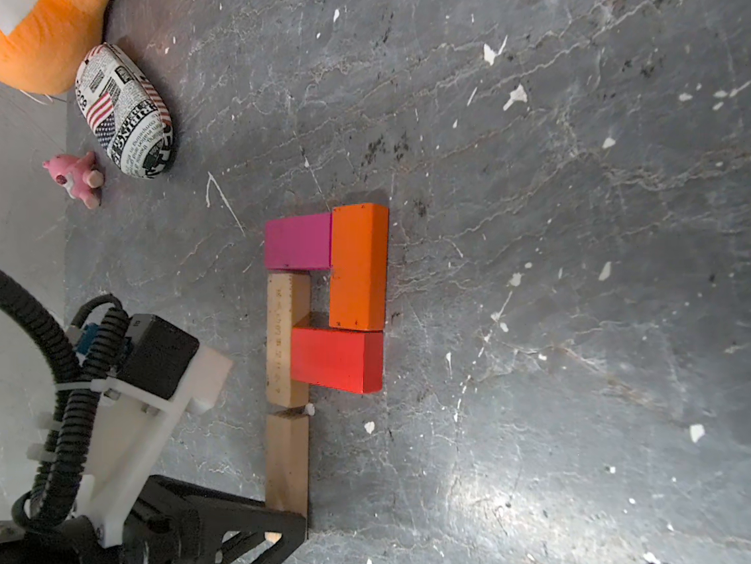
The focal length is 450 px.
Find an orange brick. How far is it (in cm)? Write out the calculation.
Location: (358, 244)
Edges: (331, 266), (386, 268)
Span in the image = √((386 - 331)² + (268 - 266)²) = 55 px
Real span ≈ 3.0 cm
Depth = focal length · real span / span in the image = 450 · 3.0 / 55 = 24.5 cm
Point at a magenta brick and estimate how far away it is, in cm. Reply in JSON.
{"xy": [296, 239], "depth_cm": 25.8}
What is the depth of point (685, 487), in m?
0.157
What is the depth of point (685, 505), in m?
0.157
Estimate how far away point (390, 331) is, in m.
0.237
